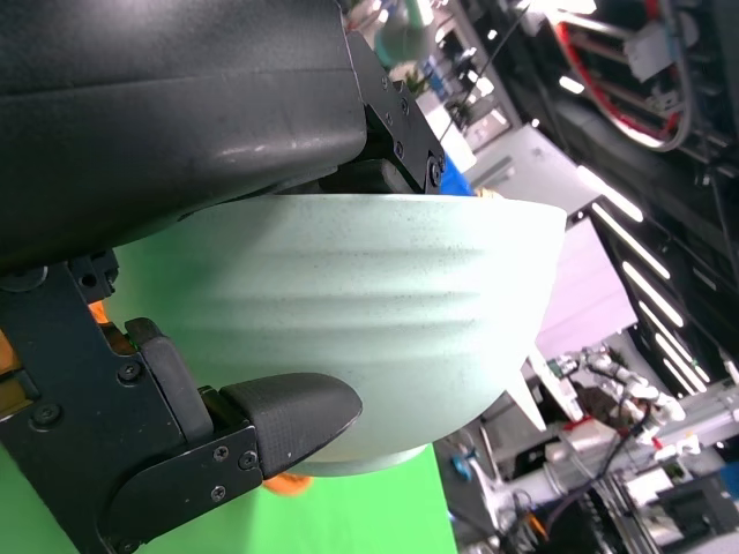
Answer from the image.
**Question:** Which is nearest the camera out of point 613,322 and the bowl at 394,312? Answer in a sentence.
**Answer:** The bowl at 394,312 sits closer.

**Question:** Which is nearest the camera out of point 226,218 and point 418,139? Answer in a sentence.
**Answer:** Point 226,218 sits closer.

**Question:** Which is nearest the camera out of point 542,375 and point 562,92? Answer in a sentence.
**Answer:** Point 542,375 sits closer.

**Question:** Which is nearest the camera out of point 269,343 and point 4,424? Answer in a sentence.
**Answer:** Point 4,424 sits closer.

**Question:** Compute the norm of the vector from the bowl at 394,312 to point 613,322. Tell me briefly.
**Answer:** About 414.4 centimeters, straight-line.

